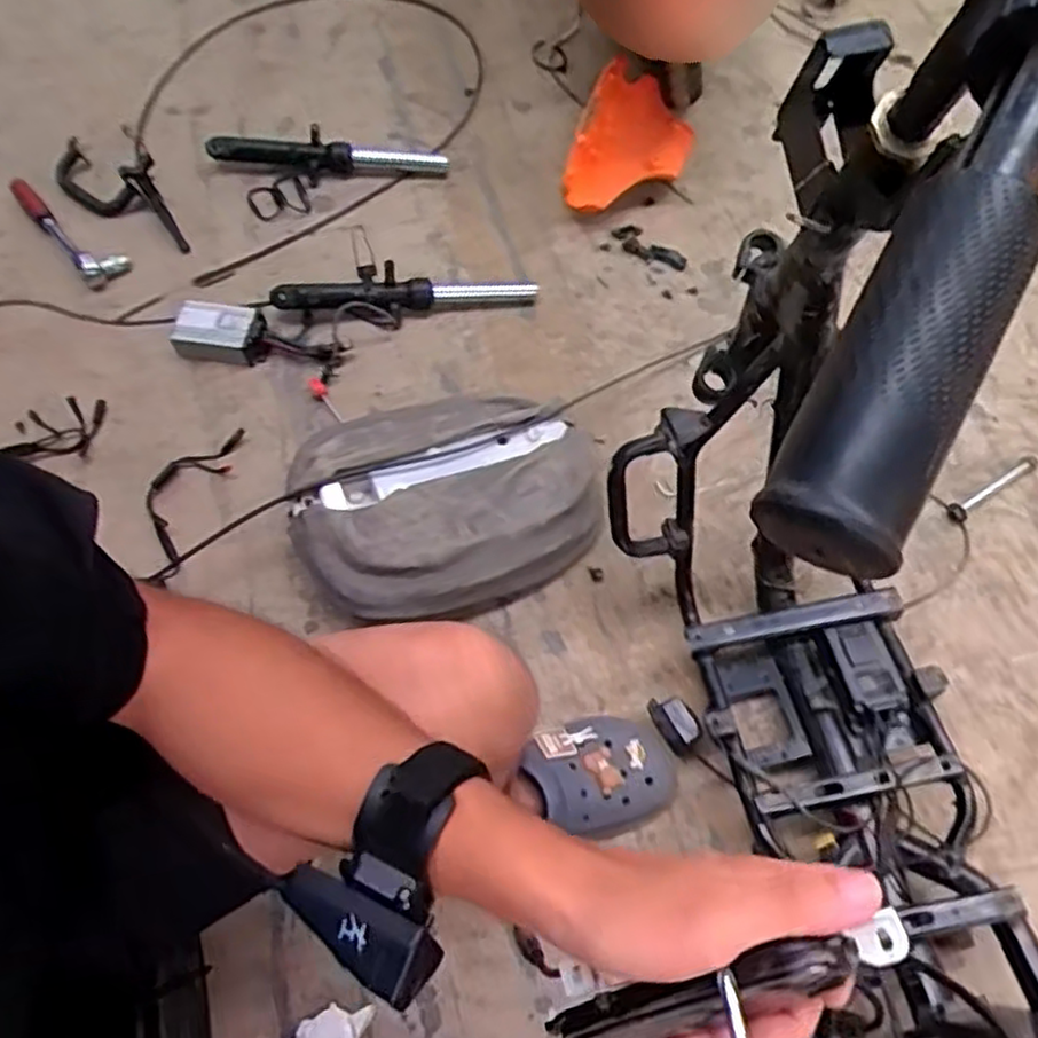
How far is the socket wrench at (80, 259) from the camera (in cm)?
102.8
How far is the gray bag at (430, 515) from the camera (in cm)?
89.5
